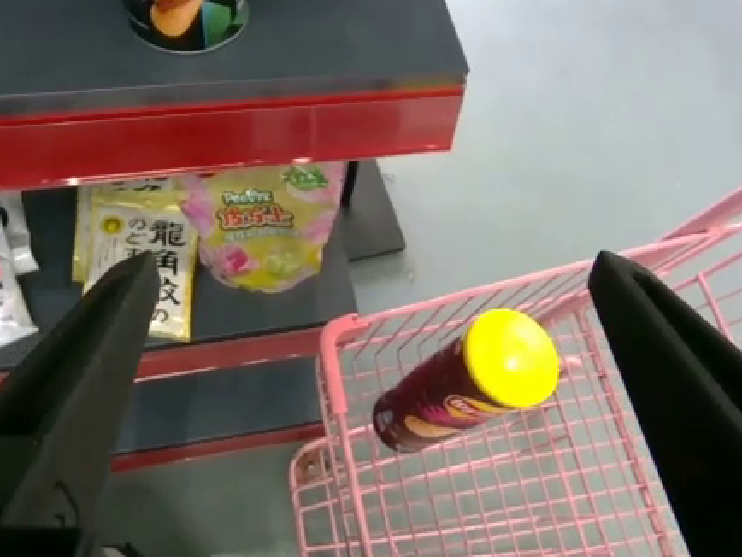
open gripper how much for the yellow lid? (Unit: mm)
about 68 mm

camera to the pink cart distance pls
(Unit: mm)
about 1109 mm

